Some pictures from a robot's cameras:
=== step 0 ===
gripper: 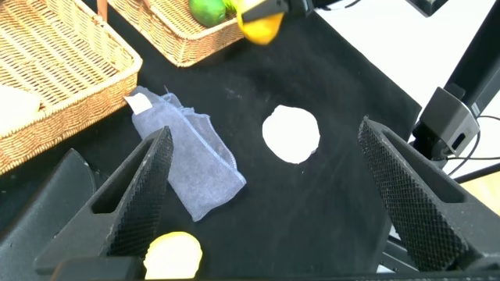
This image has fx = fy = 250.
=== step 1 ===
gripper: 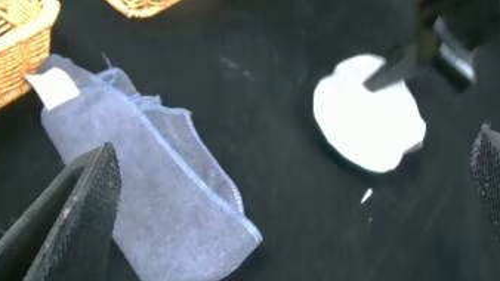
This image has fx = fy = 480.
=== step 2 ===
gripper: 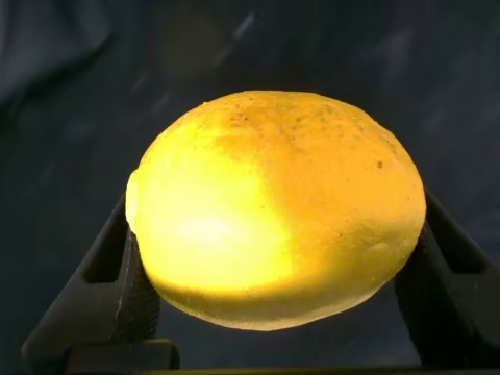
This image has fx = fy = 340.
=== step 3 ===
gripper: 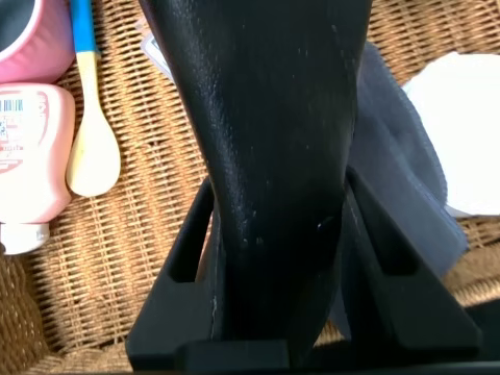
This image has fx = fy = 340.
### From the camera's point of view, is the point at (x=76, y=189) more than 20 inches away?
no

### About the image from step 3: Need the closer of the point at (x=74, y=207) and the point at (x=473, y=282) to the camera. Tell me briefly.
Looks like the point at (x=473, y=282).

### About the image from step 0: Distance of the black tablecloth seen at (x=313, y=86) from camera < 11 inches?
no

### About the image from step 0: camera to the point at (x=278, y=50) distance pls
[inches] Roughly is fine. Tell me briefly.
It's 24 inches away.

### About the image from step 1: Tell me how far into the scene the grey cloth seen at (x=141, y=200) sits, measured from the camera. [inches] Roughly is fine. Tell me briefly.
The depth is 13 inches.

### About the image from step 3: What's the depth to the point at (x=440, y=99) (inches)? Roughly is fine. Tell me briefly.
Looks like 8 inches.

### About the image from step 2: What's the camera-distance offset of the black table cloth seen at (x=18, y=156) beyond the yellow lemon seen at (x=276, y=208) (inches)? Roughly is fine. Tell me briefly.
The black table cloth seen at (x=18, y=156) is farther by 3 inches.

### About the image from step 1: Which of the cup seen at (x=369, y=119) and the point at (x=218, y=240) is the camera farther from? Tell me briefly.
Looks like the cup seen at (x=369, y=119).

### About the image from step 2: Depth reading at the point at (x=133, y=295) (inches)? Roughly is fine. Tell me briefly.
The depth is 3 inches.

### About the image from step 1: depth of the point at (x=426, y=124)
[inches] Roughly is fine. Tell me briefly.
That's 21 inches.

